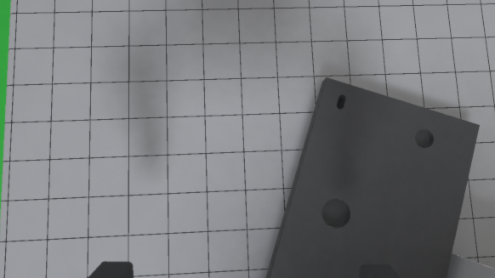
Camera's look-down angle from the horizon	83°
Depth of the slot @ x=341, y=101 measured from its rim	0.3in
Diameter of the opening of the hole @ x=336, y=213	0.6in
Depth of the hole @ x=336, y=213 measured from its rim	0.2in
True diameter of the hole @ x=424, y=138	0.4in
